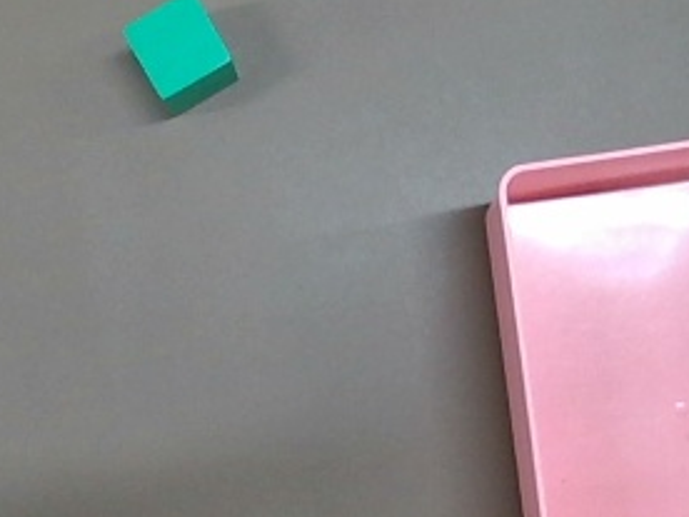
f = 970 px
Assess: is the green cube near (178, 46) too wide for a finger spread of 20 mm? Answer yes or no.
Yes.

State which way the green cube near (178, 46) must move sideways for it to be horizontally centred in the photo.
Right.

